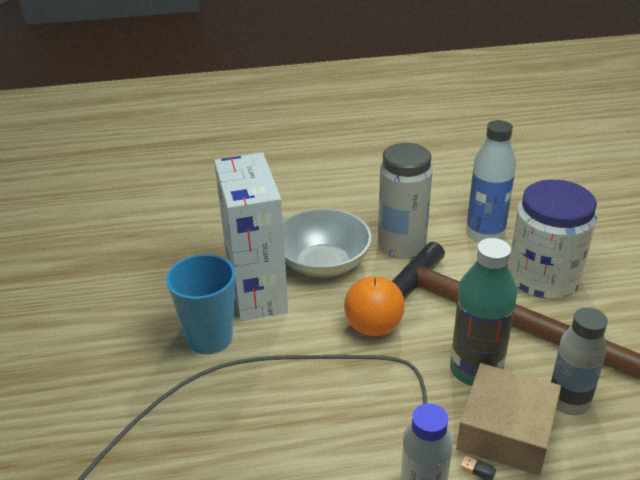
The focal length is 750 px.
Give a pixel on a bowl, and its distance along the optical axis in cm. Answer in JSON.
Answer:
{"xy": [324, 242], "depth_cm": 97.2}

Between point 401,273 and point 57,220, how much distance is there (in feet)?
1.59

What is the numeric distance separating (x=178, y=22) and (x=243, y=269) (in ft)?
10.22

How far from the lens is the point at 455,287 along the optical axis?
0.87 metres

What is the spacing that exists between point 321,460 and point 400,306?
0.632 ft

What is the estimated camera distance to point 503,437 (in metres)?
0.68

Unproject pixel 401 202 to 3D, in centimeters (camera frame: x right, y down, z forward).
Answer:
(9.7, -4.5, 89.3)

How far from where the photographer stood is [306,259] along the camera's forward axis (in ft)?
3.11

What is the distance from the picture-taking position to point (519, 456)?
2.250ft

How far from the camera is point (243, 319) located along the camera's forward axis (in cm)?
86.2

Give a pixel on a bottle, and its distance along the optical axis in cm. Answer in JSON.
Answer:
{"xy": [484, 312], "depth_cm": 71.6}

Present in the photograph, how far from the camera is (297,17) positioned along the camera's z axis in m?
3.69

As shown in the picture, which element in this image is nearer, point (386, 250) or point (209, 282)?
point (209, 282)

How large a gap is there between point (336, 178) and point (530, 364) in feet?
1.40

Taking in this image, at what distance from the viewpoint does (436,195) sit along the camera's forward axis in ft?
3.49

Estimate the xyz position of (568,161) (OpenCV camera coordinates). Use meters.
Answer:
(0.374, -0.118, 1.129)

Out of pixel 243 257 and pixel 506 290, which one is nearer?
pixel 506 290

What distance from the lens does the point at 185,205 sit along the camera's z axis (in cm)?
105.7

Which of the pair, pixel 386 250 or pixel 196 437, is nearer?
pixel 196 437
